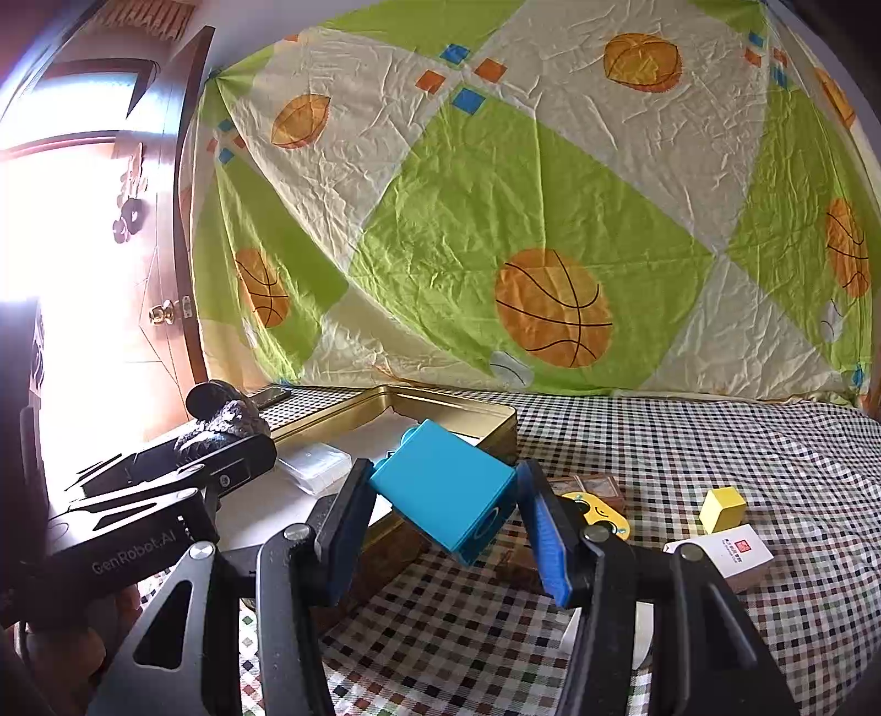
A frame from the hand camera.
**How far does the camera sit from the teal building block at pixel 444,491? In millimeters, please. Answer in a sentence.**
In camera coordinates, the teal building block at pixel 444,491 has a depth of 100 mm.

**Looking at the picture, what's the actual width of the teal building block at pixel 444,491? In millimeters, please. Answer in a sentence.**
Measured across, the teal building block at pixel 444,491 comes to 43 mm.

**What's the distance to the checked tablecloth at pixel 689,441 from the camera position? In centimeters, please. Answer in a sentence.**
The camera is separated from the checked tablecloth at pixel 689,441 by 30.4 cm.

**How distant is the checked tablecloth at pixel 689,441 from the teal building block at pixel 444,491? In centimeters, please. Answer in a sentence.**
The Euclidean distance from the teal building block at pixel 444,491 to the checked tablecloth at pixel 689,441 measures 34.4 cm.

